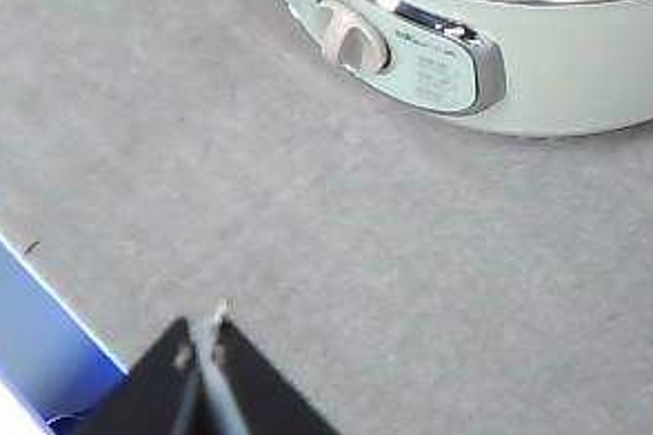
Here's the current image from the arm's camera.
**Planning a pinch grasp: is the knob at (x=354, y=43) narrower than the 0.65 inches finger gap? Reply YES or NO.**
NO

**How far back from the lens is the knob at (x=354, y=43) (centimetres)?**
about 41.6 centimetres

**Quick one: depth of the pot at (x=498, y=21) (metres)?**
about 0.368 metres

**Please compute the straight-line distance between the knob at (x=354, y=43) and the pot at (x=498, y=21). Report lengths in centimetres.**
about 6.6 centimetres

